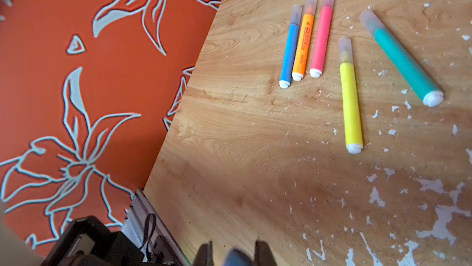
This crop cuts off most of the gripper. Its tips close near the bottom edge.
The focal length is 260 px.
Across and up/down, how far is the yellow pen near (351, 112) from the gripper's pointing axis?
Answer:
Right: 13 cm, down: 4 cm.
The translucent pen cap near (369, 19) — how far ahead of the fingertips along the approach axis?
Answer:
24 cm.
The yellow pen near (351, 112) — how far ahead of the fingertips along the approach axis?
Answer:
17 cm.
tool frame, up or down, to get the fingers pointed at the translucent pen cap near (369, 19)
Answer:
Up.
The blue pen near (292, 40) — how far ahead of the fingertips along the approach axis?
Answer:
33 cm.
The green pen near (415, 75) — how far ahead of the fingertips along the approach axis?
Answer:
16 cm.
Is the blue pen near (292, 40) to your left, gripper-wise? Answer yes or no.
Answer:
No.
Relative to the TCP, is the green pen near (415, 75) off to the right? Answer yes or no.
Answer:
Yes.
